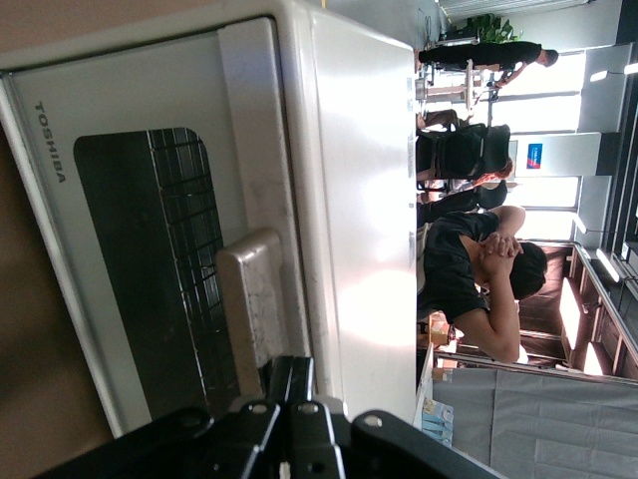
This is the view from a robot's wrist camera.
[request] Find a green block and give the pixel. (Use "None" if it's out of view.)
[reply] None
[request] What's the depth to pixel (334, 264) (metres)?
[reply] 0.167
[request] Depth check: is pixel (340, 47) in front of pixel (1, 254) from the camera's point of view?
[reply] Yes
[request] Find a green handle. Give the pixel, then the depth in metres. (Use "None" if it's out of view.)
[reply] None
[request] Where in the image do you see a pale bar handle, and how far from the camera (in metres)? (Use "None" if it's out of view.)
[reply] (254, 299), 0.141m
